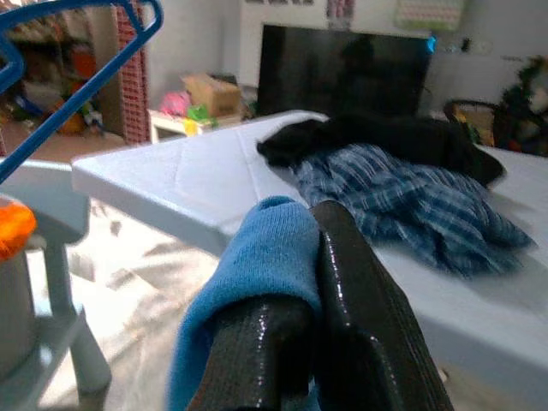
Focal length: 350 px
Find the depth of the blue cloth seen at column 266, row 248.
67 mm.
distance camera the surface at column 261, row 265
63 mm.
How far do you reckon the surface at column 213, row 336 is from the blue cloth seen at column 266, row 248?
18 mm.
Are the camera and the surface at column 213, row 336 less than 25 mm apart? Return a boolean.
False
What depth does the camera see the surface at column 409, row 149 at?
466 mm.
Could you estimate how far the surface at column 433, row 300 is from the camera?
312 mm.
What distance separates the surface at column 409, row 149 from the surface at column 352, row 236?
430 mm.
